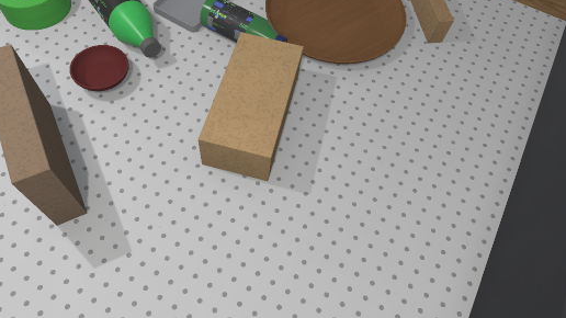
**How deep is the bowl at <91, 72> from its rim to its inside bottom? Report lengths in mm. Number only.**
21

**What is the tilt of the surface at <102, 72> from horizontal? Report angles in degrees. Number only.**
0

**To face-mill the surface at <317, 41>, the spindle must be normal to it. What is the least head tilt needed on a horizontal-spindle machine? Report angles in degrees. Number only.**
89

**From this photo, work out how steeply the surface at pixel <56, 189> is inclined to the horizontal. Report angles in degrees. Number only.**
90

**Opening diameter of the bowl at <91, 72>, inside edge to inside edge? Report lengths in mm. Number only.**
82

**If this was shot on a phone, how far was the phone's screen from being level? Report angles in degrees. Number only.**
30

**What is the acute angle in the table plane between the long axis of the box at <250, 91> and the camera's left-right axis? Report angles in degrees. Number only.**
77

